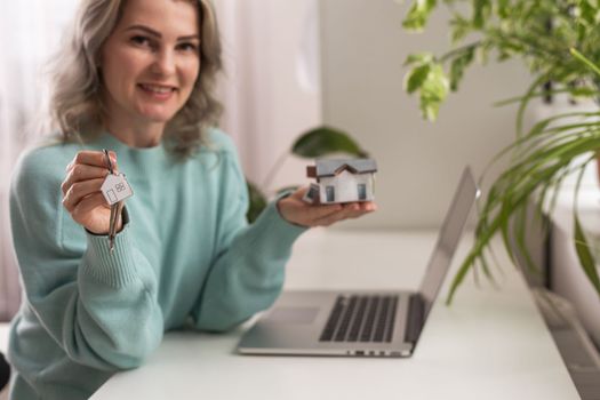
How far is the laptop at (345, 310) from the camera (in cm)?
135.0
